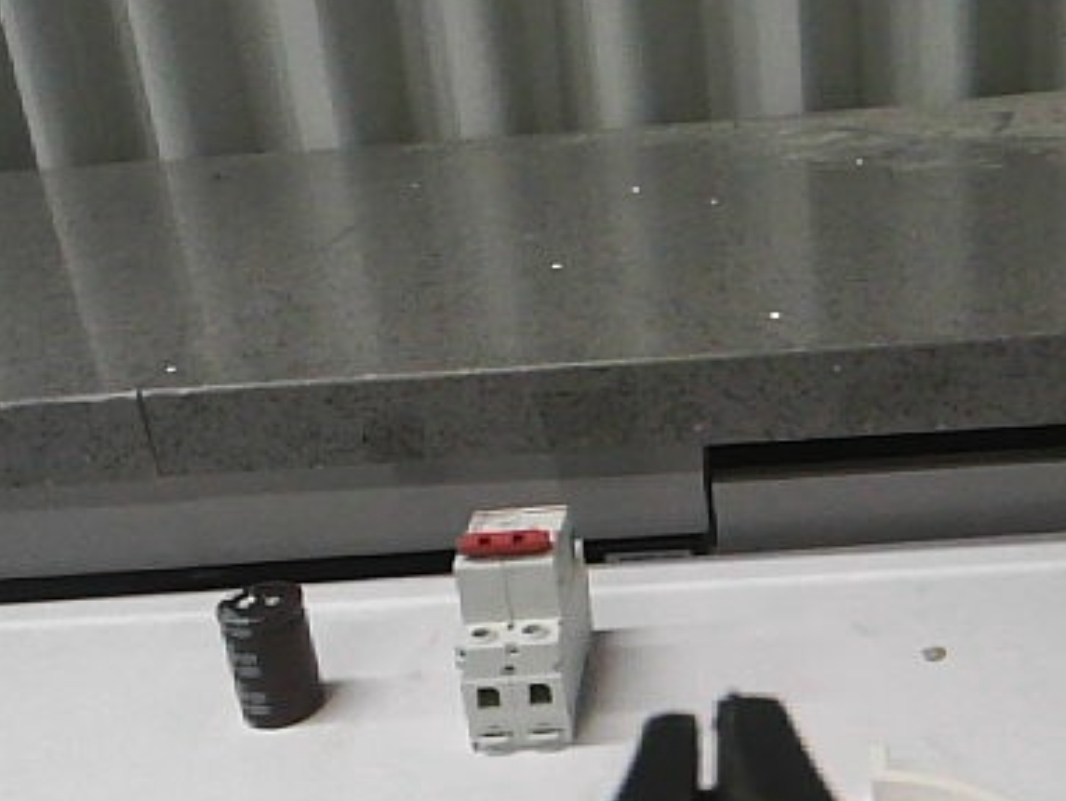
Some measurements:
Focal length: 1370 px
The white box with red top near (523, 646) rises 7.1cm from the work surface.
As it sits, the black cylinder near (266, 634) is 4.8cm tall.
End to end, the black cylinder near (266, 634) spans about 5.4cm.
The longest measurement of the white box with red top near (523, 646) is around 8.3cm.
